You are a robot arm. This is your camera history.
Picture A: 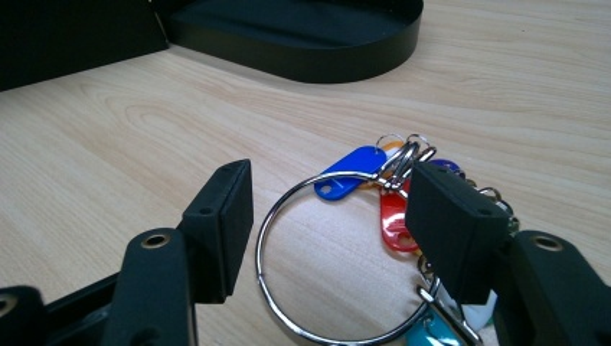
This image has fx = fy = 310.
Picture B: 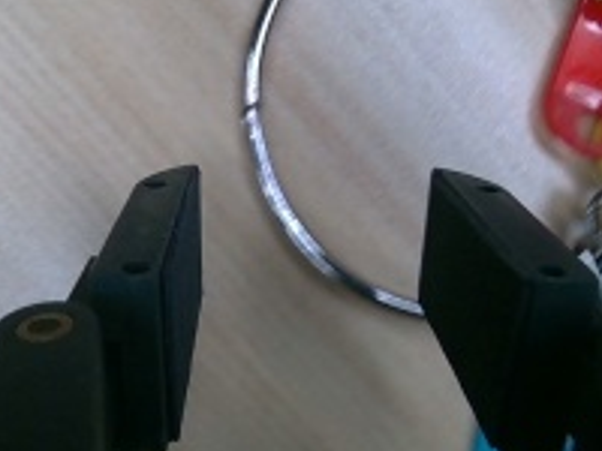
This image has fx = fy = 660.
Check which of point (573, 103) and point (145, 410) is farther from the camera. Point (573, 103)
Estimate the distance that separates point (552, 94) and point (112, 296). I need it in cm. 10.4 centimetres
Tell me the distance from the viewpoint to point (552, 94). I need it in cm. 13.7 centimetres
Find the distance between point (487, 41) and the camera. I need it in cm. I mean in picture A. 27.2 centimetres
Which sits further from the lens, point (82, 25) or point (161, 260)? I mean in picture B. Point (82, 25)
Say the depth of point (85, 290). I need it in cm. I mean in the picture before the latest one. 6.4 centimetres
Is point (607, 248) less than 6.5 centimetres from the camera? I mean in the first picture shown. No
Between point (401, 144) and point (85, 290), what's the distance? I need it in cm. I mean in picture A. 16.8 centimetres
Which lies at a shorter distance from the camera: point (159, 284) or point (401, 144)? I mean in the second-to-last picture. Point (159, 284)
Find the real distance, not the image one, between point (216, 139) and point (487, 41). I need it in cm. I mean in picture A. 24.6 centimetres
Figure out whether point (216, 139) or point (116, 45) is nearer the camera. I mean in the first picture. Point (216, 139)
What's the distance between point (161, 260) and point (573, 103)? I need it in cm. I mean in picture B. 10.0 centimetres
